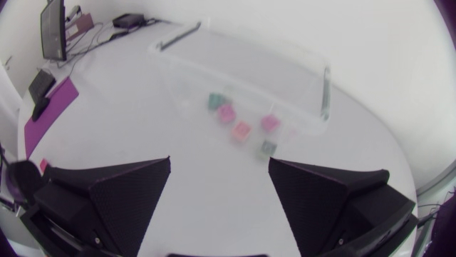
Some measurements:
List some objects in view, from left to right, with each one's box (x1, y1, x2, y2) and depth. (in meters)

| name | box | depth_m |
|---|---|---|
| clear plastic container | [148, 23, 331, 152] | 0.355 |
| green cube | [208, 93, 225, 111] | 0.239 |
| pink cube | [217, 104, 236, 123] | 0.253 |
| pink cube | [232, 121, 252, 142] | 0.274 |
| green cube | [258, 140, 277, 159] | 0.287 |
| pink cube | [261, 114, 280, 133] | 0.210 |

